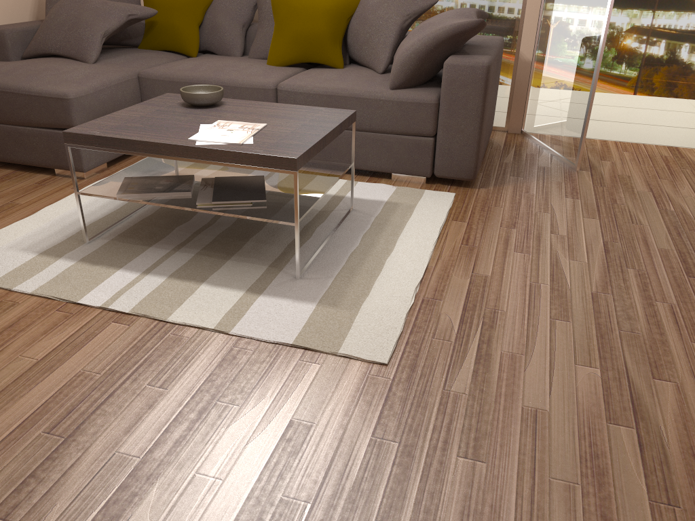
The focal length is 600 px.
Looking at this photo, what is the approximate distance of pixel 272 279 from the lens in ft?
8.66

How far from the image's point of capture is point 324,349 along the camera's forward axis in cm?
219

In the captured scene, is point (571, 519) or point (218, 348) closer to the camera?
point (571, 519)

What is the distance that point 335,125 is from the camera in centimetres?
283

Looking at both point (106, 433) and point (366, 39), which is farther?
point (366, 39)

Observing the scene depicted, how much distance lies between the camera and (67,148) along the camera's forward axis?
8.85 ft

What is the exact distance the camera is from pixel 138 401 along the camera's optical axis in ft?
6.33

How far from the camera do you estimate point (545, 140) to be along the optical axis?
4.49 meters

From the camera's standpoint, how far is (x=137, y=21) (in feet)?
14.2

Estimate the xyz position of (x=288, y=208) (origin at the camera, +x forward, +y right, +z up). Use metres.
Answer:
(2.68, -0.26, 0.23)

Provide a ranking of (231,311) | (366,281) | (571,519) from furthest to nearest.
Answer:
1. (366,281)
2. (231,311)
3. (571,519)

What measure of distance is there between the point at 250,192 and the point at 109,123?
729mm

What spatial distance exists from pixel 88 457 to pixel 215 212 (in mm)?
1206

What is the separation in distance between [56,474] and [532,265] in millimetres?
2112

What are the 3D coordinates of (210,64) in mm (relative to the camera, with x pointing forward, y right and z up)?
(4099, -931, 1334)

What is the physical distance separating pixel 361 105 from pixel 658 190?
193 cm

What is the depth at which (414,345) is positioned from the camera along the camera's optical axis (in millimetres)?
2232

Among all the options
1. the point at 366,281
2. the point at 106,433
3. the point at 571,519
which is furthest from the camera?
the point at 366,281

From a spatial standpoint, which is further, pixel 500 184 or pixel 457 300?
pixel 500 184

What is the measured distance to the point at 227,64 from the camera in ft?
13.4

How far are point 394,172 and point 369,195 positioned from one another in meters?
0.31

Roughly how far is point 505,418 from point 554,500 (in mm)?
322

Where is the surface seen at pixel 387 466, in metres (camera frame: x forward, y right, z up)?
(1.71, 0.11, -0.58)
